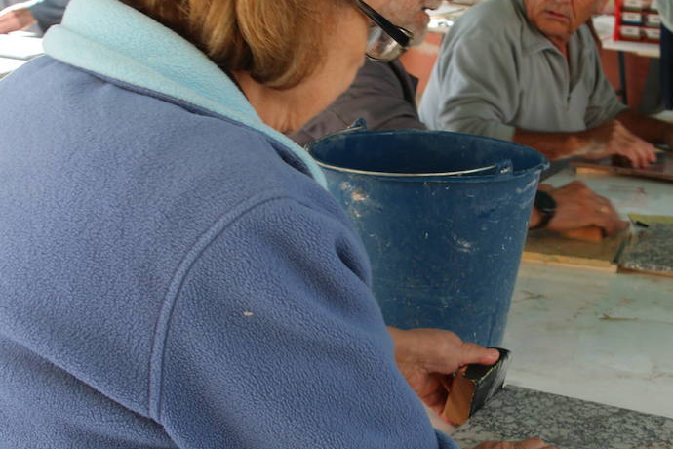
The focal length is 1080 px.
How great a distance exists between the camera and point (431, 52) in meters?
6.21

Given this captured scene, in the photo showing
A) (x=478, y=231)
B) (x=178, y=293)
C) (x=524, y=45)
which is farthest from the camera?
(x=524, y=45)

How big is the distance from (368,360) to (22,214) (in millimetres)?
275

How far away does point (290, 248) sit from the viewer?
30.3 inches

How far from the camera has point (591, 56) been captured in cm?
291

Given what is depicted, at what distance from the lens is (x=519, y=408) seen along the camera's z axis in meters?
1.33

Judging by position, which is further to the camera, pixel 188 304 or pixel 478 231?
pixel 478 231

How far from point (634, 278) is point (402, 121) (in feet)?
2.02

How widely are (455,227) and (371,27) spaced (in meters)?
0.42

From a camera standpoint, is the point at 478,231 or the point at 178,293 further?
the point at 478,231

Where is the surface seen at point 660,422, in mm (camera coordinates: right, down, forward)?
(394, 240, 1288)

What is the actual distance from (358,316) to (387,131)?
725 millimetres

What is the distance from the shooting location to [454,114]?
2.54m

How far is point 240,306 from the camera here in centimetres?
75

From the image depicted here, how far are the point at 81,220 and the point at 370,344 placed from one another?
0.23 metres

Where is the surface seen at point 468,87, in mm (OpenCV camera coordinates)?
(314, -325, 2567)

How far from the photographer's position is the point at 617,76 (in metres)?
6.59

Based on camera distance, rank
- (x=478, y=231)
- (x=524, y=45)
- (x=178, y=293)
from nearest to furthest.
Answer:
(x=178, y=293), (x=478, y=231), (x=524, y=45)

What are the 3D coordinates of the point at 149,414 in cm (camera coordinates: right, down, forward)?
(-13, 14, 78)

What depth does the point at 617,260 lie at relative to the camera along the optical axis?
1.91 meters

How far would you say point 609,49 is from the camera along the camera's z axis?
239 inches

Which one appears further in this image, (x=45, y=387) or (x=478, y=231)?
(x=478, y=231)

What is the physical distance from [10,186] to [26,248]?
0.18 ft
